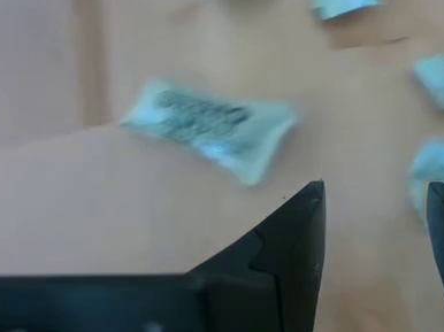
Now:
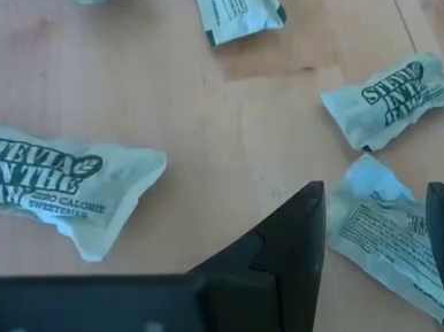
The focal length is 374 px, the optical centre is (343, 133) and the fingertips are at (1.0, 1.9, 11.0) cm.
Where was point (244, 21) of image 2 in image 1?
out of view
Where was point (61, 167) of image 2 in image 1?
[218, 116]
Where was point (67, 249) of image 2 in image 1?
[226, 177]
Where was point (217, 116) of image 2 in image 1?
[327, 79]
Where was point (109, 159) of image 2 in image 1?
[251, 110]
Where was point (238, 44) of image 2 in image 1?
[341, 18]
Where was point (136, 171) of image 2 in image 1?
[271, 121]
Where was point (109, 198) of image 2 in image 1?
[255, 140]
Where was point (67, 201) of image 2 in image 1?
[225, 141]
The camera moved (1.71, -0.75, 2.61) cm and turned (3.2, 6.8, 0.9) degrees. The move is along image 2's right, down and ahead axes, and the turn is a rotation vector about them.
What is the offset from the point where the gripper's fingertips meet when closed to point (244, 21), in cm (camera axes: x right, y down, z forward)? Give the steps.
Match in image 1: out of view, so can't triangulate
Depth ≈ 13.2 cm
Right of the camera = (x − centre x) × depth / focal length = (244 − 343) × 13.2 / 374 = -3.5 cm
Down from the camera = (y − centre y) × depth / focal length = (21 − 133) × 13.2 / 374 = -4.0 cm
From the fingertips = (right, down, depth) − fingertips = (-3.5, -4.0, 13.2) − (1.0, 1.9, 11.0) = (-4.5, -5.9, 2.2) cm
If I closed now, would that point be between the fingertips? no
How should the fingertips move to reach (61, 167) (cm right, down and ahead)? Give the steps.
Match in image 1: (218, 116)
Lens distortion: small
With the camera's turn undone = (218, 116) rotated by (-3.2, -6.8, -0.9) degrees = (166, 139)
Shift in x = 166 − 61 = 105 px
Pixels from centre = 166 − 343 = -177 px
Depth = (focal length × move right − pixels from centre × move ahead) / shift = (374 × 1.71 − (-177) × 2.61) / 105 = (639.54 − (-461.97)) / 105 = 1101.51 / 105 = 10.5 cm
Right of the camera = (x − centre x) × depth / focal length = (61 − 343) × 10.5 / 374 = -7.9 cm
Down from the camera = (y − centre y) × depth / focal length = (167 − 133) × 10.5 / 374 = 1.0 cm
From the fingertips = (right, down, depth) − fingertips = (-7.9, 1.0, 10.5) − (1.0, 1.9, 11.0) = (-8.9, -0.9, -0.5) cm
If I closed now, would that point be between the fingertips? no
